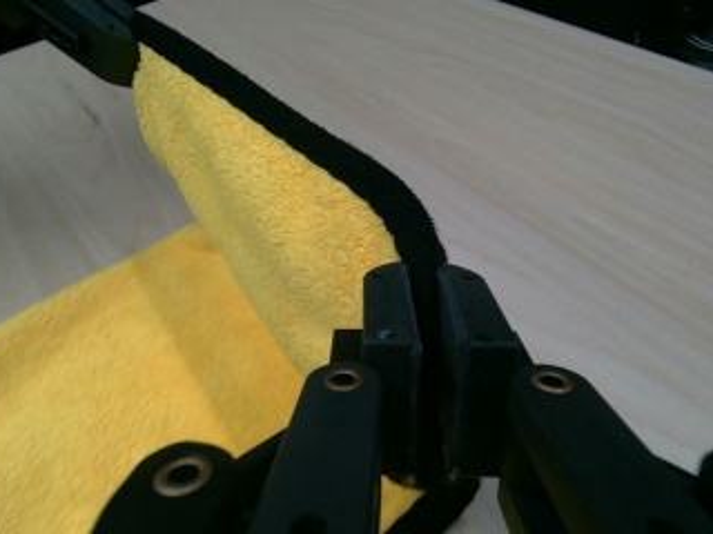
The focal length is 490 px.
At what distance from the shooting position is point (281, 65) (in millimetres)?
387

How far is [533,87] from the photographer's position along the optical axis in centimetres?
32.7

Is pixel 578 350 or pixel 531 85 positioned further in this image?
pixel 531 85

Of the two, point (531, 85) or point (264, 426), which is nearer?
point (264, 426)

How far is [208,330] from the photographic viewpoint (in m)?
0.216

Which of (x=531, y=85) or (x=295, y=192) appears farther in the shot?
(x=531, y=85)

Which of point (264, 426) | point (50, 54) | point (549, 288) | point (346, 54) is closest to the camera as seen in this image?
point (264, 426)

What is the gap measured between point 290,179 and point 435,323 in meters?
0.083

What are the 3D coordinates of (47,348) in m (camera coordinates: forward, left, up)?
(0.219, 0.137, -0.036)

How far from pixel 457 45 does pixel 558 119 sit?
121 millimetres

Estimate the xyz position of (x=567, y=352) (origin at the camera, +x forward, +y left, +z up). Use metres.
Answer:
(0.197, -0.087, -0.036)

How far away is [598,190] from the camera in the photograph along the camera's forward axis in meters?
0.256

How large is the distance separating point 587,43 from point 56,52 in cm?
46.2

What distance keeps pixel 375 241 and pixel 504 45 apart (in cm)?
30.8

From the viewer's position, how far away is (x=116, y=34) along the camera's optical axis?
182 millimetres

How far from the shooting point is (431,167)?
28.3cm

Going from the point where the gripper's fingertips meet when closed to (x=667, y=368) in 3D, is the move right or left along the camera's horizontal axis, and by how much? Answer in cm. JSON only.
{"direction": "right", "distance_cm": 11.1}

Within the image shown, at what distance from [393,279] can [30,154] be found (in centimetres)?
35.0

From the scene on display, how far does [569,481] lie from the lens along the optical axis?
50 millimetres

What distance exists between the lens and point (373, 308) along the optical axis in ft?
0.273

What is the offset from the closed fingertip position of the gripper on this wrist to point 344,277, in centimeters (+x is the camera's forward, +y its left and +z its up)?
(3.1, 1.6, 0.4)

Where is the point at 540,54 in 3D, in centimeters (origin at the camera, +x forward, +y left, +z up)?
(35.3, -13.6, 15.8)

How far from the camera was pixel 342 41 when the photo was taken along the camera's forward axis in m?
0.403

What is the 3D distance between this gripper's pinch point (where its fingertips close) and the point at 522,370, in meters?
0.044

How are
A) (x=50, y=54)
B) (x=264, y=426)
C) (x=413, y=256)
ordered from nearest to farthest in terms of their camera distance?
1. (x=413, y=256)
2. (x=264, y=426)
3. (x=50, y=54)

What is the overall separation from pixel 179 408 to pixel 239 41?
0.345 metres

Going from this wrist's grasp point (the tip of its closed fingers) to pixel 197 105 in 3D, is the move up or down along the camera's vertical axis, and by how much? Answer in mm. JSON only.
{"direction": "up", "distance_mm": 64}
